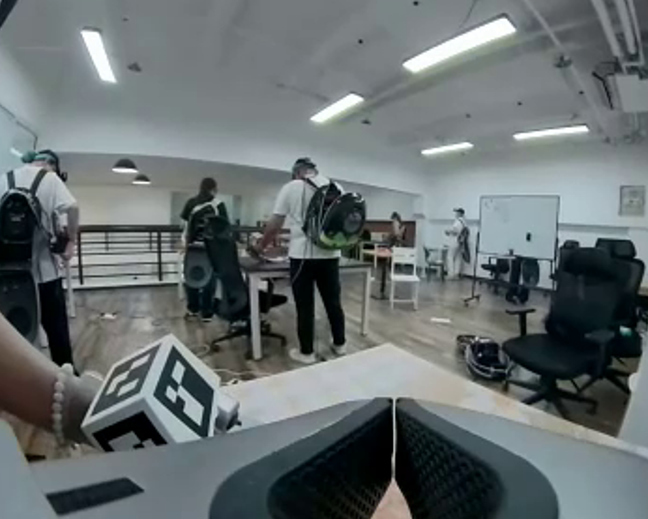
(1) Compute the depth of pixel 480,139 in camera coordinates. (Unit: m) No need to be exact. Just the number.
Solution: 4.68
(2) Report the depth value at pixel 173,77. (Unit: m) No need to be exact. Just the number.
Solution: 4.31
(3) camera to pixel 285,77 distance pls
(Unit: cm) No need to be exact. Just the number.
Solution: 420
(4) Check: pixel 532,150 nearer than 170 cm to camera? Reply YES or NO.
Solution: NO
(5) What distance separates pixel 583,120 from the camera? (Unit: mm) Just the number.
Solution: 3057
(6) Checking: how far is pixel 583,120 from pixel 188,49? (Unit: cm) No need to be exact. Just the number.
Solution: 631
